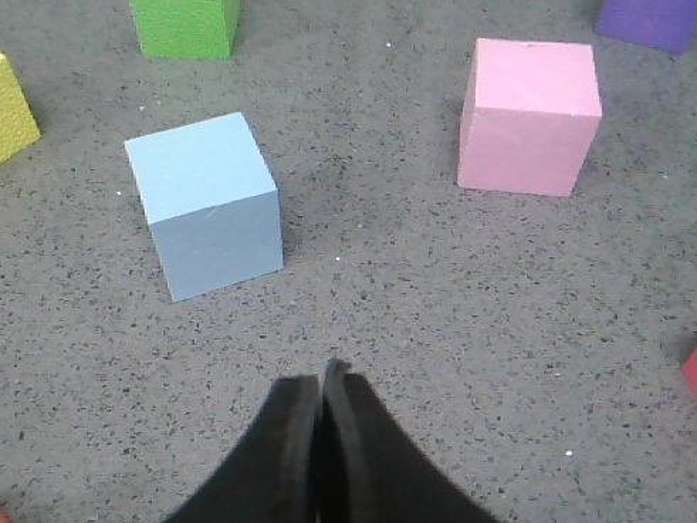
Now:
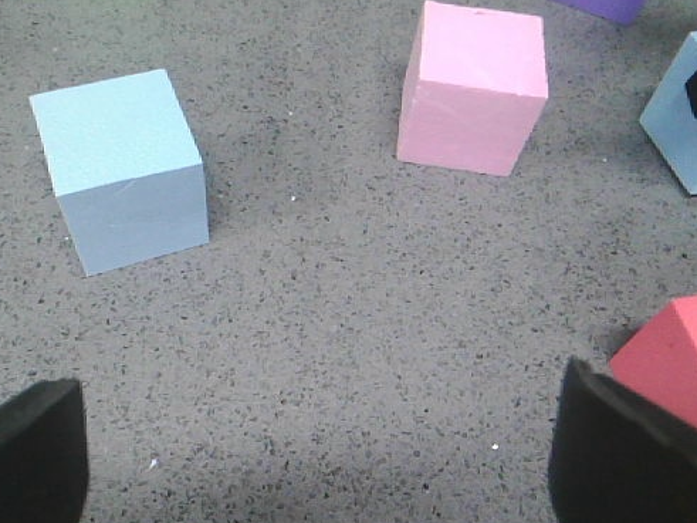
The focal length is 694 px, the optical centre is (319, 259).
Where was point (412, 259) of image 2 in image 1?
[477, 276]
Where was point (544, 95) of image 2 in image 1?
[598, 115]
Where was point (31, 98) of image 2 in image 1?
[125, 143]
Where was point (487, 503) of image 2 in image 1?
[564, 507]
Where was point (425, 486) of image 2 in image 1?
[500, 490]
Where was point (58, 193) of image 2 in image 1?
[150, 222]
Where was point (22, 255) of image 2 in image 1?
[115, 285]
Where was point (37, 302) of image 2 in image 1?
[130, 326]
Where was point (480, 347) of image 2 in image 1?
[549, 357]
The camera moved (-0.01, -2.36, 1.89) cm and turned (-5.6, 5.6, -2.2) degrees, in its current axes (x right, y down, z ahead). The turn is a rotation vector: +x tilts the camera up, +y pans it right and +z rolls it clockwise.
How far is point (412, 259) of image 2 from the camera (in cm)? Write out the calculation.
Match in image 1: (477, 276)
Lens distortion: small
With the camera's turn undone = (477, 276) rotated by (5.6, -5.6, 2.2) degrees = (408, 213)
Shift in y = 213 - 259 = -46 px
Pixels from centre = 213 - 259 = -46 px
Depth = (focal length · move down - pixels from centre · move ahead) / shift = (694 · (-2.36) - (-46) · 1.89) / (-46) = (-1637.84 - (-86.94)) / (-46) = -1550.9 / (-46) = 33.7 cm
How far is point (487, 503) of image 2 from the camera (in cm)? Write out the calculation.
Match in image 1: (564, 507)
Lens distortion: small
With the camera's turn undone = (564, 507) rotated by (5.6, -5.6, 2.2) degrees = (476, 434)
Shift in y = 434 - 503 = -69 px
Pixels from centre = 434 - 259 = 175 px
Depth = (focal length · move down - pixels from centre · move ahead) / shift = (694 · (-2.36) - 175 · 1.89) / (-69) = (-1637.84 - 330.75) / (-69) = -1968.59 / (-69) = 28.5 cm
